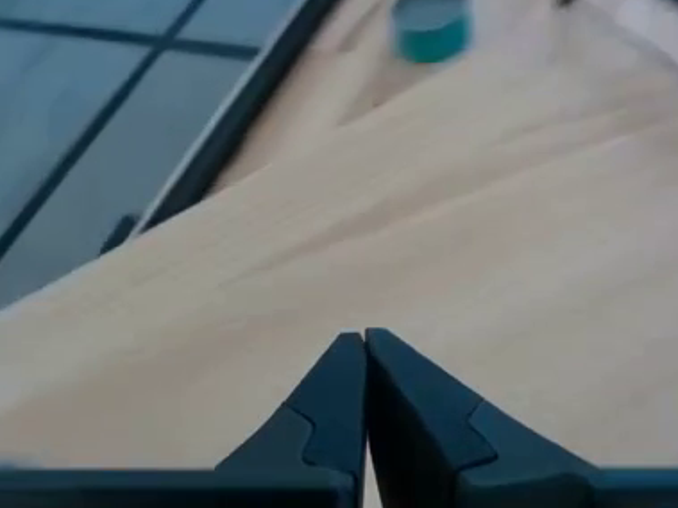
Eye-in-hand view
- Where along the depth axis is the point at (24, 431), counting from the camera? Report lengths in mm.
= 221
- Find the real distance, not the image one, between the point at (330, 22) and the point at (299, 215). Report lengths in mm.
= 370
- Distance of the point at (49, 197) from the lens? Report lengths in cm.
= 196.4
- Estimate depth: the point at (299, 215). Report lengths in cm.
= 24.4
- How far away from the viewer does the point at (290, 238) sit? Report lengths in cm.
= 23.8
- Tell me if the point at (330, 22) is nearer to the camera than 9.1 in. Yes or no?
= no
